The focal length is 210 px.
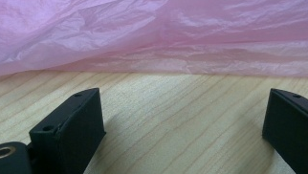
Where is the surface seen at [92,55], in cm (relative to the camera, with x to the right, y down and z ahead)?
(-3.6, -1.8, 12.6)

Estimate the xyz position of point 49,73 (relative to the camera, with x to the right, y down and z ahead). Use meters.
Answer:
(-0.059, -0.008, 0.121)

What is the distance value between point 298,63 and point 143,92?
9.2 cm

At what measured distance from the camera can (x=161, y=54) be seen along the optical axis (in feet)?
0.409

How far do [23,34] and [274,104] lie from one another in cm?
14.6

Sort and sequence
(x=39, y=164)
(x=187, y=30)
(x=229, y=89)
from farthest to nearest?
(x=187, y=30), (x=229, y=89), (x=39, y=164)

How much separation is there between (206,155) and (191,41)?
6.9 cm

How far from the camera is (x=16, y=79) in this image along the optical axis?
120 millimetres

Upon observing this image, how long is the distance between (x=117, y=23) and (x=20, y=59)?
61 millimetres

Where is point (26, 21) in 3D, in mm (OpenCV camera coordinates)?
(-83, -43, 141)

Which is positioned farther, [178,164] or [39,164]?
[178,164]

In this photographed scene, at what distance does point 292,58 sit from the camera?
119mm

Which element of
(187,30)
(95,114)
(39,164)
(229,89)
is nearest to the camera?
(39,164)

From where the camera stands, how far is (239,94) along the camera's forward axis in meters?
0.109

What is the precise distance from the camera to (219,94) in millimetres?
110

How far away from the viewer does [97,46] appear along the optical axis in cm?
12.9

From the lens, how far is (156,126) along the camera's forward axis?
0.103 m

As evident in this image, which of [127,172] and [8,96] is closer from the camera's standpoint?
[127,172]

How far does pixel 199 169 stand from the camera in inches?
3.61

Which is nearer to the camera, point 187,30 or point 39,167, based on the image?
point 39,167

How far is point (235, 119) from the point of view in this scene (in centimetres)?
10.2

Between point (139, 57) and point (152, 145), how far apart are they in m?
0.052
